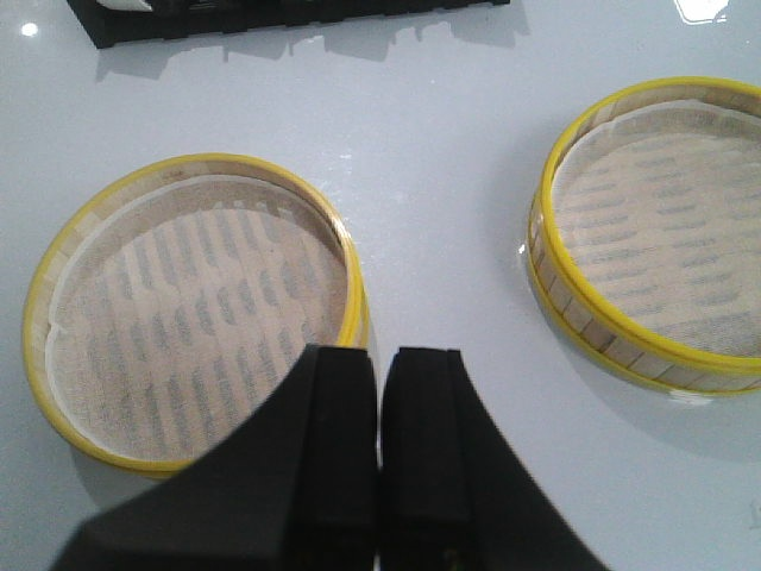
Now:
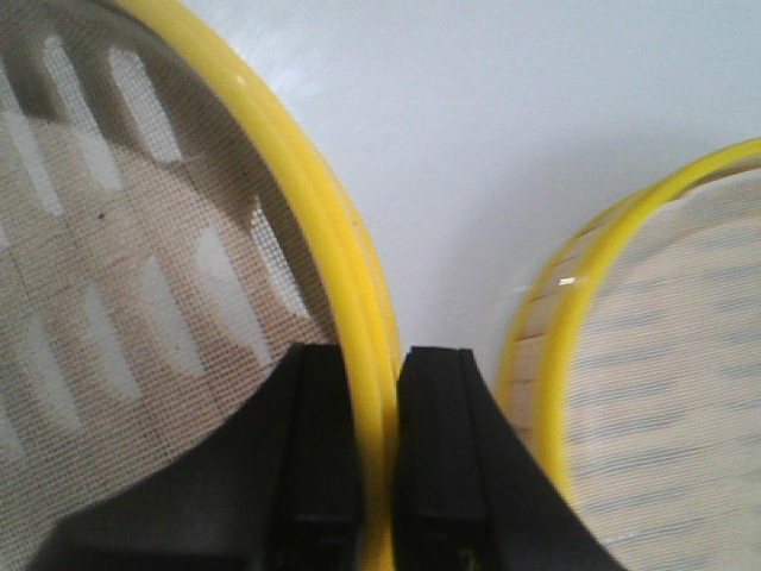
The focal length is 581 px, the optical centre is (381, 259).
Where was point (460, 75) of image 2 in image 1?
[495, 85]
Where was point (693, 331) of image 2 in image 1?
[638, 188]
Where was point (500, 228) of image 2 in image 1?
[523, 158]
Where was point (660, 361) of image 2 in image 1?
[618, 204]
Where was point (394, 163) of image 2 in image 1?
[459, 130]
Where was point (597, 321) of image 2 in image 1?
[578, 186]
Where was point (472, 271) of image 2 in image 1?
[508, 181]
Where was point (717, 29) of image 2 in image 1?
[651, 48]
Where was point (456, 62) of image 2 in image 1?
[492, 78]
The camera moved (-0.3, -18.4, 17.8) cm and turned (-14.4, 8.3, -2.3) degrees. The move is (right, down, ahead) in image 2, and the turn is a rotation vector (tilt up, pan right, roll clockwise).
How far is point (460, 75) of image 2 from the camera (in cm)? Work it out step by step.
Match in image 1: (495, 85)
Lens distortion: small
Corrected for the turn = (495, 85) rotated by (14.4, -8.3, 2.3) degrees = (428, -82)
Disparity in y = -82 − 75 = -157 px
Pixels from centre = -82 − 259 = -341 px
Depth = (focal length × move down − pixels from centre × move ahead) ÷ disparity = (581 × (-18.4) − (-341) × 17.8) ÷ (-157) = (-10690.4 − (-6069.8)) ÷ (-157) = -4620.6 ÷ (-157) = 29.4 cm
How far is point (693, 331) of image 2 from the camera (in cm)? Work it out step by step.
Match in image 1: (638, 188)
Lens distortion: small
Corrected for the turn = (638, 188) rotated by (14.4, -8.3, 2.3) degrees = (560, 49)
Disparity in y = 49 − 331 = -282 px
Pixels from centre = 49 − 259 = -210 px
Depth = (focal length × move down − pixels from centre × move ahead) ÷ disparity = (581 × (-18.4) − (-210) × 17.8) ÷ (-282) = (-10690.4 − (-3738)) ÷ (-282) = -6952.4 ÷ (-282) = 24.7 cm
